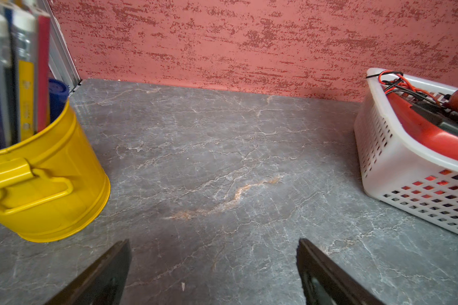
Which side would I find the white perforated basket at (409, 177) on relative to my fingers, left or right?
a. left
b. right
b
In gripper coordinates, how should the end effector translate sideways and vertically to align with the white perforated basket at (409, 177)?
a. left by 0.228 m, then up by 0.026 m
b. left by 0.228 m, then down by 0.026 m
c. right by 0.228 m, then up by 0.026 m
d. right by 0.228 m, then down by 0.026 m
d
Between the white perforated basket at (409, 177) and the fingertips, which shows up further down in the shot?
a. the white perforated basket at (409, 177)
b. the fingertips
b
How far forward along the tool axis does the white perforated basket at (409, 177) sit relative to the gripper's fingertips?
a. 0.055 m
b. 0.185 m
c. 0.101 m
c
